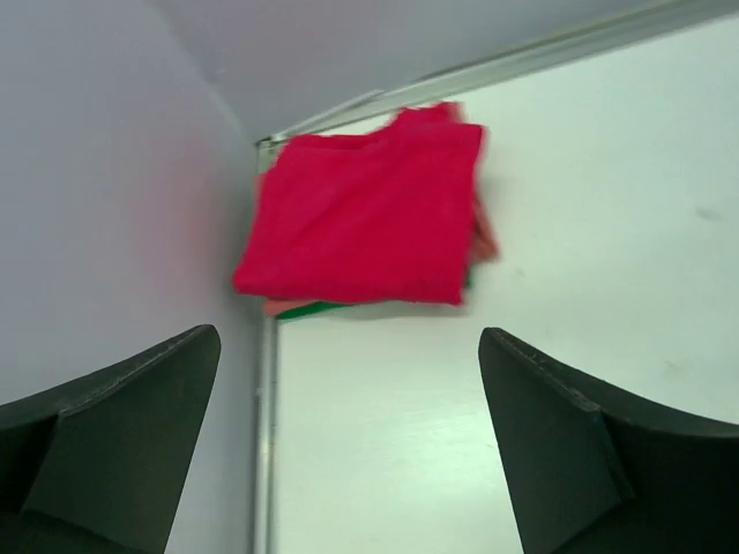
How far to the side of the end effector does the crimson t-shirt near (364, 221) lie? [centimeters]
Right 0.4 cm.

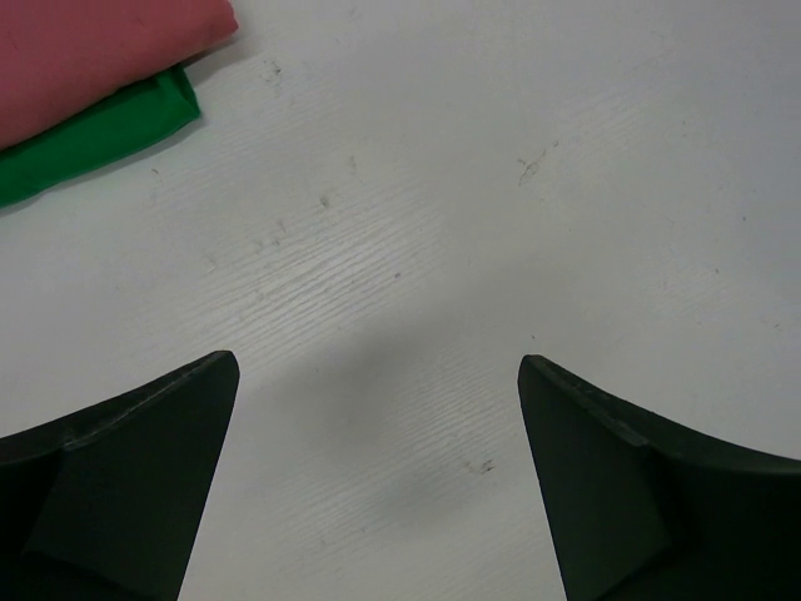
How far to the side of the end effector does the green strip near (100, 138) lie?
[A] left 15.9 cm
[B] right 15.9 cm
A

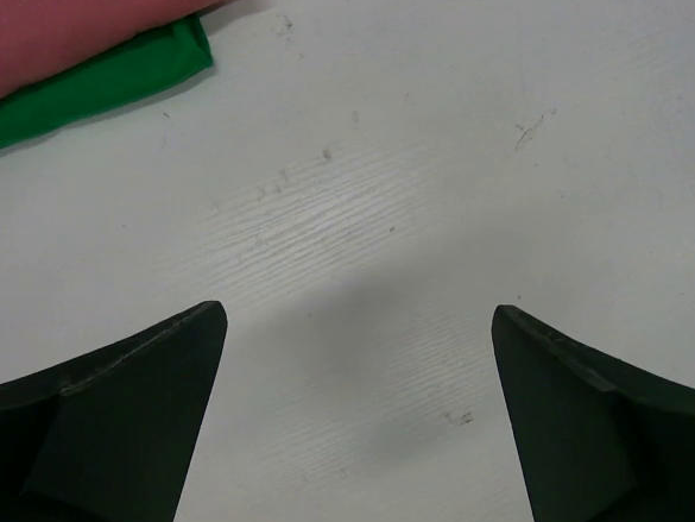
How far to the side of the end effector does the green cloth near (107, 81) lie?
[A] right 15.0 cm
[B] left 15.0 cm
B

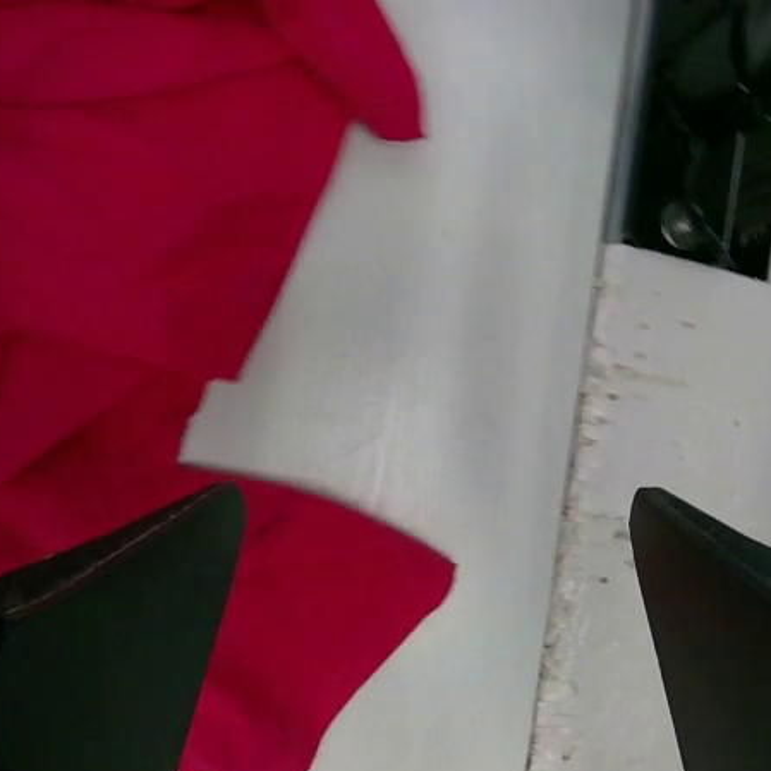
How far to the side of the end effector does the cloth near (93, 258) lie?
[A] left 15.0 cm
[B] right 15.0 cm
A

